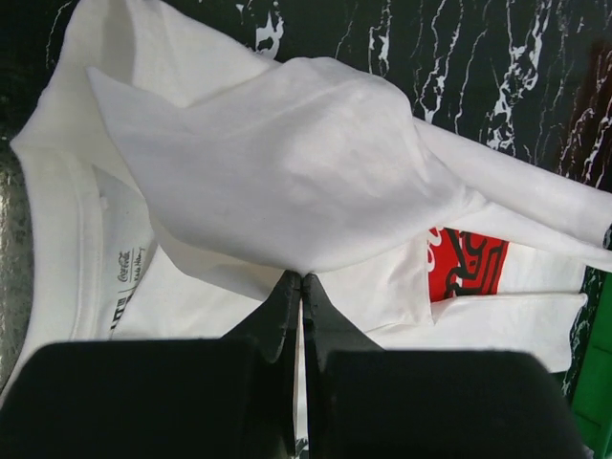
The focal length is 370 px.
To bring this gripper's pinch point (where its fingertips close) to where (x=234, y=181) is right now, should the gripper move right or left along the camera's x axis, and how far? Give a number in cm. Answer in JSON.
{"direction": "left", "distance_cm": 3.2}

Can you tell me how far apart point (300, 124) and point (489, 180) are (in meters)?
0.232

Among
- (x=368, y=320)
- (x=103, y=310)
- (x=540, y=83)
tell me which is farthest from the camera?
(x=540, y=83)

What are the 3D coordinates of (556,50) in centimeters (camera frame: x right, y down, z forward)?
(25.3, -18.6, 37.5)

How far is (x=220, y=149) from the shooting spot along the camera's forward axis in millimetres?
177

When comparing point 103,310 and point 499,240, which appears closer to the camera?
point 103,310

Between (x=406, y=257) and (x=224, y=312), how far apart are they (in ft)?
0.523

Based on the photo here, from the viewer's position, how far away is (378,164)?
0.220 metres

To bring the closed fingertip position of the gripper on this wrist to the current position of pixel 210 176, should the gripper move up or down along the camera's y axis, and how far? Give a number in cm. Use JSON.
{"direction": "up", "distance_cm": 4.5}

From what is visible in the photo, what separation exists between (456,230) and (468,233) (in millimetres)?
19

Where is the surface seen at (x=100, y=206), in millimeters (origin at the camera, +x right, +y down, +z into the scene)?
(-106, -14, 190)

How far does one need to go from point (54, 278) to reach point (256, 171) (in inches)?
4.58

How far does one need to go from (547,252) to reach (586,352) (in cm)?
28.1

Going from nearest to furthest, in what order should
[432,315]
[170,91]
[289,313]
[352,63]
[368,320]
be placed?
[289,313]
[170,91]
[352,63]
[368,320]
[432,315]

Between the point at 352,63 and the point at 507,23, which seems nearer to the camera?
the point at 352,63

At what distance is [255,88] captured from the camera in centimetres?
19.6

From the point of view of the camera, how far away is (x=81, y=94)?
0.575 feet

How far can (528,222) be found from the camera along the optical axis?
0.384 m

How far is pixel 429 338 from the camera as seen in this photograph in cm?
36.5

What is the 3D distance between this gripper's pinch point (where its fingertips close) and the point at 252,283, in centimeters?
2.7

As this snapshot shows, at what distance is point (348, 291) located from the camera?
290mm

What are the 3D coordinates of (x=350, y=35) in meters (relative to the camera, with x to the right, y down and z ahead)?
(0.029, -0.131, 0.246)

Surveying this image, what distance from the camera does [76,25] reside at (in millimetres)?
167

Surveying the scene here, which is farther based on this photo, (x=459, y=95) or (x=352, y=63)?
(x=459, y=95)

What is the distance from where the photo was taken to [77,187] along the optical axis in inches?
7.21

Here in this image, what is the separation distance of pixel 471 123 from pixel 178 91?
10.23 inches

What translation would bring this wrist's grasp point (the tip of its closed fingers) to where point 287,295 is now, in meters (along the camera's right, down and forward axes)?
(-0.004, 0.000, -0.037)
